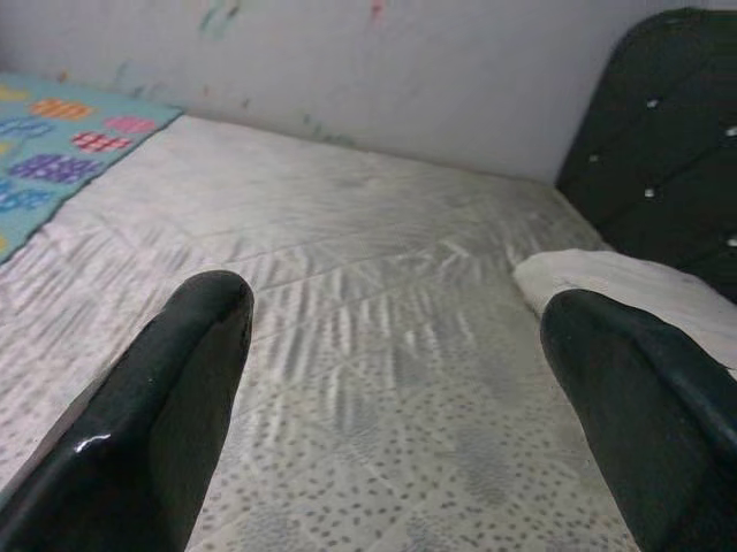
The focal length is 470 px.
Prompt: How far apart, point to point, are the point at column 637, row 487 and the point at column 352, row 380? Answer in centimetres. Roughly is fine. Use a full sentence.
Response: A straight line from the point at column 637, row 487 to the point at column 352, row 380 would be 58 cm long.

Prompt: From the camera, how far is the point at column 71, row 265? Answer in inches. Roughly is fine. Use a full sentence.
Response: From the viewpoint of this photo, the point at column 71, row 265 is 28 in away.

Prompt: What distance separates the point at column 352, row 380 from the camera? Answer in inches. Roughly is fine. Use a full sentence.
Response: The estimated depth of the point at column 352, row 380 from the camera is 25 in.

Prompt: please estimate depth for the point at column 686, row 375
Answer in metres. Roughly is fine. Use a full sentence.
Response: Seen from the camera, the point at column 686, row 375 lies at a depth of 0.07 m.

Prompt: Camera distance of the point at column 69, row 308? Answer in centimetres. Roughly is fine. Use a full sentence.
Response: From the lens, the point at column 69, row 308 is about 64 cm away.

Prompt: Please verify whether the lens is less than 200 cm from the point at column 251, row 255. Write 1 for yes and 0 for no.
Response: 1

